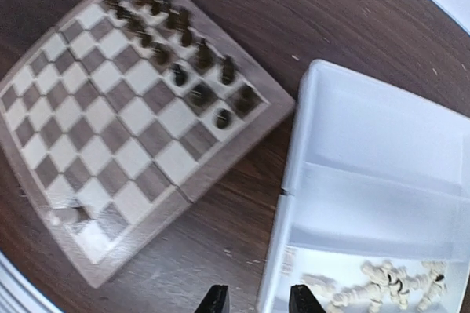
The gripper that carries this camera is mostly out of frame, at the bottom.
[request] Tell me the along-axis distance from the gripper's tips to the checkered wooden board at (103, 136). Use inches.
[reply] Around 6 in.
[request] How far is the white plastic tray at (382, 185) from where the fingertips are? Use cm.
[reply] Around 24 cm.
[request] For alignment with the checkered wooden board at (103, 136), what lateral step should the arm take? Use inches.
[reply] Left by 6 in.
